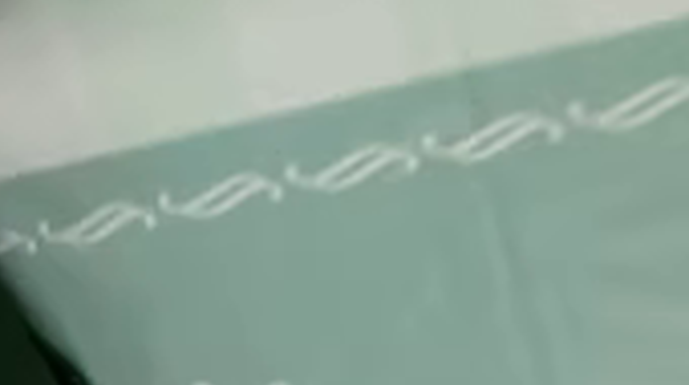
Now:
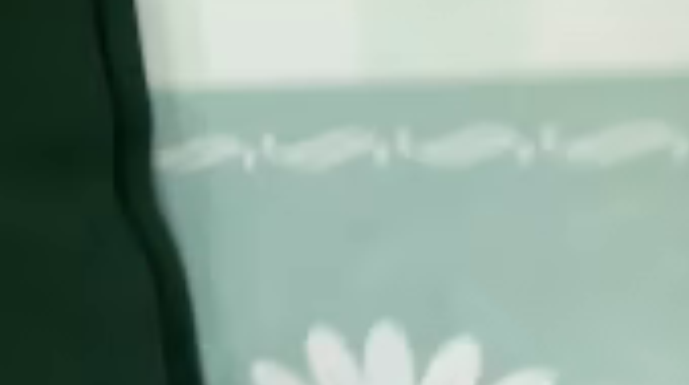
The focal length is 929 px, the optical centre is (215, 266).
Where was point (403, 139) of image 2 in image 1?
[168, 203]
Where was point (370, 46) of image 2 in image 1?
[116, 122]
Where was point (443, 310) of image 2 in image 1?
[249, 361]
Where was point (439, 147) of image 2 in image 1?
[202, 204]
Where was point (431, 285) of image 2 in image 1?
[231, 339]
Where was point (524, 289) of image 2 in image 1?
[316, 325]
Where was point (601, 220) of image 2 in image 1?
[364, 243]
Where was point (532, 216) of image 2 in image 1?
[303, 252]
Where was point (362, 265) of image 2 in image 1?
[163, 333]
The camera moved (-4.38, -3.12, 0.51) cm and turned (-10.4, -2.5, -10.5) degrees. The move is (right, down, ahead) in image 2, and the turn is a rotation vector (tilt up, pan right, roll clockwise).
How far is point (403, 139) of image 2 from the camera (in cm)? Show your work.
In image 1: (168, 203)
Lens distortion: small
With the camera's turn undone = (168, 203) rotated by (10.4, 2.5, 10.5) degrees = (236, 27)
Disparity in x = 236 − 403 = -167 px
Pixels from centre = 236 − 215 = 21 px
Depth = (focal length × move right − pixels from centre × move ahead) / disparity = (929 × (-4.38) − 21 × 0.51) / (-167) = (-4069.02 − 10.71) / (-167) = -4079.73 / (-167) = 24.4 cm
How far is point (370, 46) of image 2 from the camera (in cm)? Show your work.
In image 1: (116, 122)
Lens distortion: small
With the camera's turn undone = (116, 122) rotated by (10.4, 2.5, 10.5) degrees = (198, -69)
Disparity in x = 198 − 370 = -172 px
Pixels from centre = 198 − 215 = -17 px
Depth = (focal length × move right − pixels from centre × move ahead) / disparity = (929 × (-4.38) − (-17) × 0.51) / (-172) = (-4069.02 − (-8.67)) / (-172) = -4060.35 / (-172) = 23.6 cm
